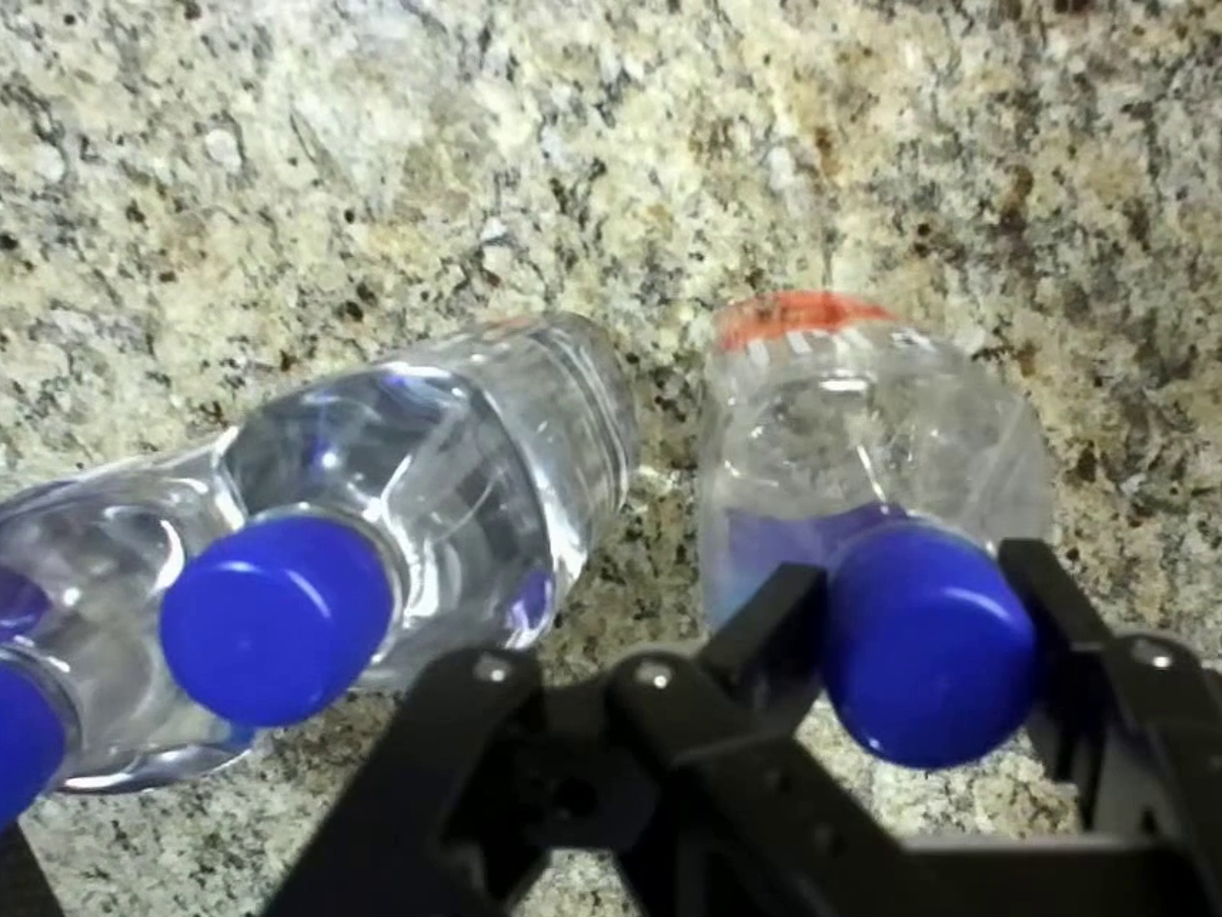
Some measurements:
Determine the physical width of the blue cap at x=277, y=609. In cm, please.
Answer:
roughly 3 cm
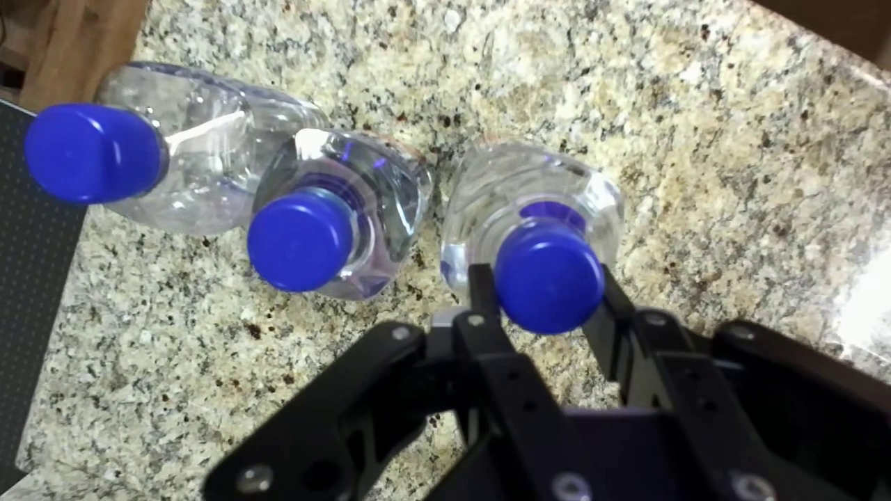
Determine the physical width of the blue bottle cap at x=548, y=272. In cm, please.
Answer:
roughly 3 cm
